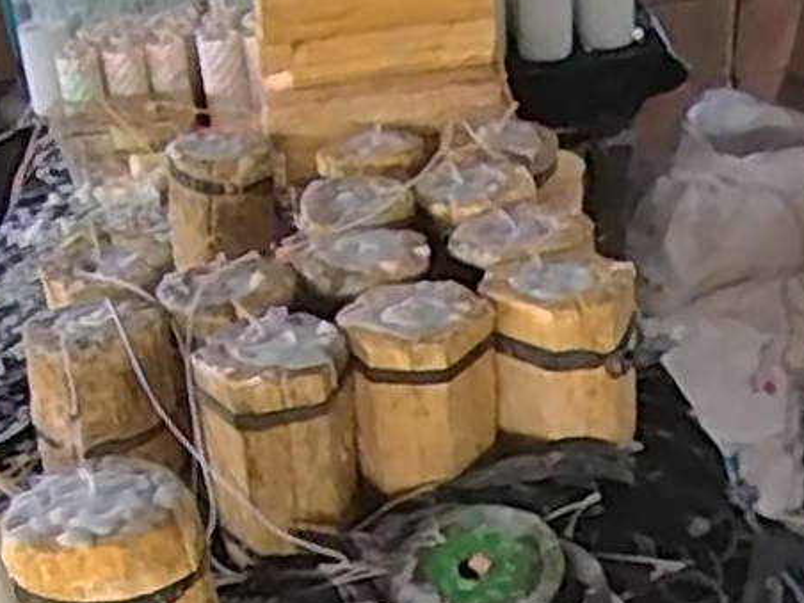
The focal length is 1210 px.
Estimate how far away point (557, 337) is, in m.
0.73
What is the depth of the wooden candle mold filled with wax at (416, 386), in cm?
76.7
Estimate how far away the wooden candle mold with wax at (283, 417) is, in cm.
74.3
